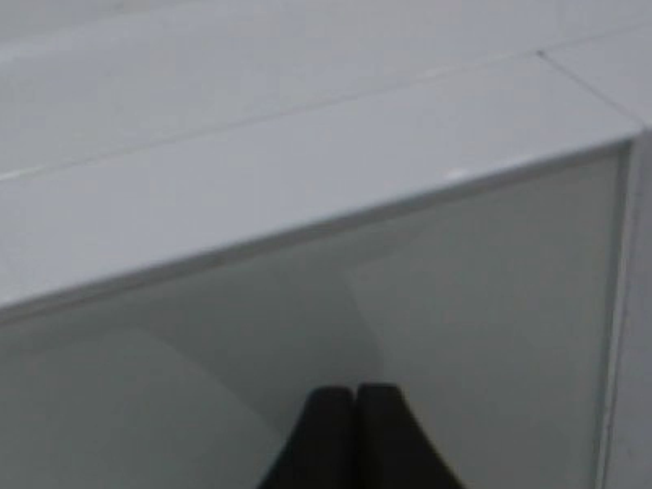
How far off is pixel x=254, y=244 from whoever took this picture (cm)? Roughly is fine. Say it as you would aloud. Ten centimetres.
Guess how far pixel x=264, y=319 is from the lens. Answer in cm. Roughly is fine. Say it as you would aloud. Eleven centimetres.
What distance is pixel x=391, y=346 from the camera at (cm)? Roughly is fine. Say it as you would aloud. Twelve centimetres.
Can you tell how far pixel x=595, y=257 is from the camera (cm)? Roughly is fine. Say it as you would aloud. Twelve centimetres.
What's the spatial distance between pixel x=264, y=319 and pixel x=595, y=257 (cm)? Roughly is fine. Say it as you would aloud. Five centimetres.
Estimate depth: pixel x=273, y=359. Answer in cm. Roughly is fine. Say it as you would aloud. Eleven centimetres.
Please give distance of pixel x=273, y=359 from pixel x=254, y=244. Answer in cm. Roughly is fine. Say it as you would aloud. Two centimetres.
